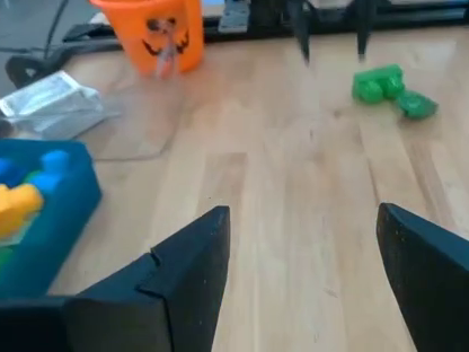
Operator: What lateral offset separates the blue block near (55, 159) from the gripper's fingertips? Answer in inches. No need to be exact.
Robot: 9 to the left
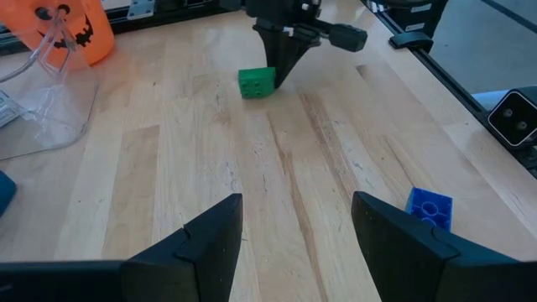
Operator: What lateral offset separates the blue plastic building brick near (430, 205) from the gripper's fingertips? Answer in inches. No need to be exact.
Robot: 5 to the right
